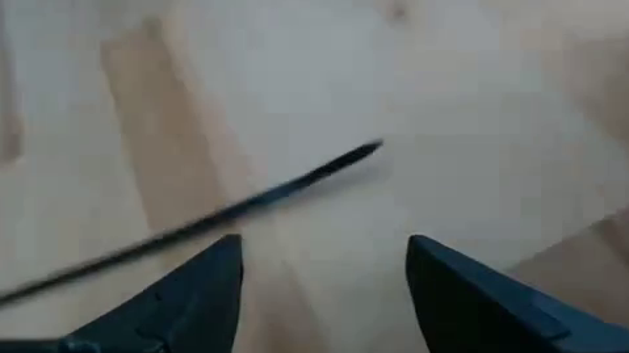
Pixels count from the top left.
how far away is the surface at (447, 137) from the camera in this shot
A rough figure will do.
The depth at the surface at (447, 137) is 12 cm.

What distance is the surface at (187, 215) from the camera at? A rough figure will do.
The surface at (187, 215) appears at a camera distance of 13 cm.

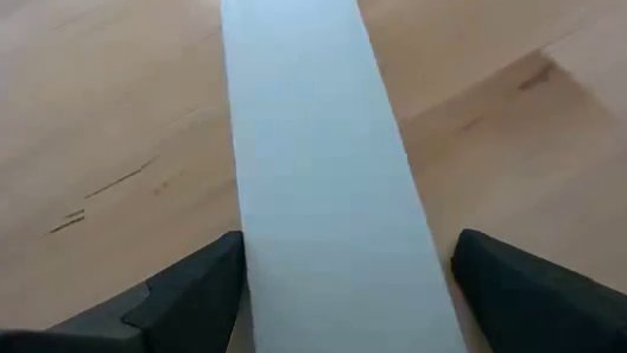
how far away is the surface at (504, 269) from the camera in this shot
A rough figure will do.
The depth at the surface at (504, 269) is 8 cm.

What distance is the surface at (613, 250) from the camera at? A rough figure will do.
The surface at (613, 250) appears at a camera distance of 10 cm.

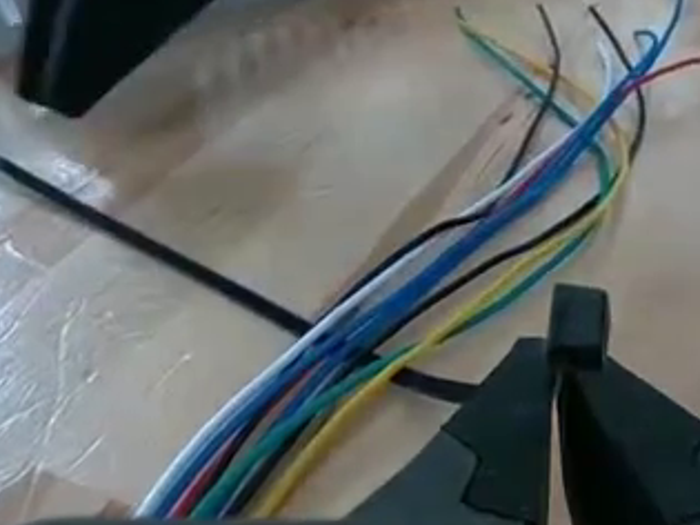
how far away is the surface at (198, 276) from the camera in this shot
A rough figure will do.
The depth at the surface at (198, 276) is 21 cm.

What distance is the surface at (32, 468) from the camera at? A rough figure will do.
The surface at (32, 468) appears at a camera distance of 17 cm.

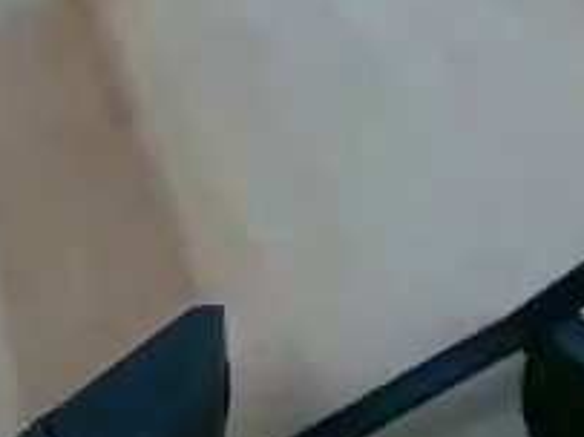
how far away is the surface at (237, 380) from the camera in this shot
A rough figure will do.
The depth at the surface at (237, 380) is 12 cm.

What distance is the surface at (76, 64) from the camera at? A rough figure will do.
The surface at (76, 64) appears at a camera distance of 15 cm.

